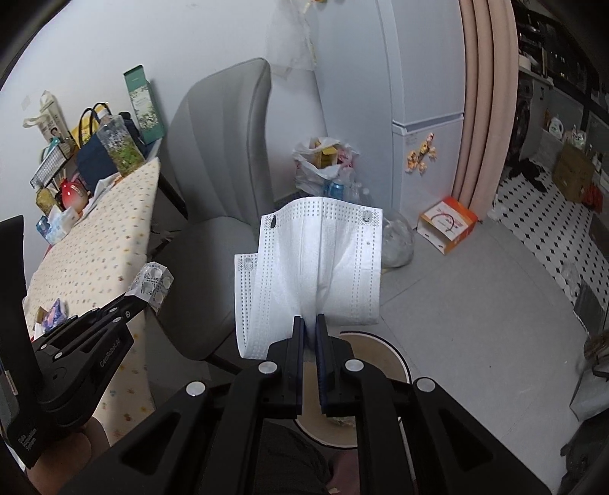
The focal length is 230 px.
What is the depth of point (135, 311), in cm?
15.0
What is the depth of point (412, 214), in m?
0.99
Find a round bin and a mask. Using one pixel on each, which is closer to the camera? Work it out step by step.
Round bin: pixel (382, 353), depth: about 45.5 cm
Mask: pixel (316, 267), depth: about 12.5 cm
Depths: 12.5 < 45.5
Closer: mask
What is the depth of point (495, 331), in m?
0.70
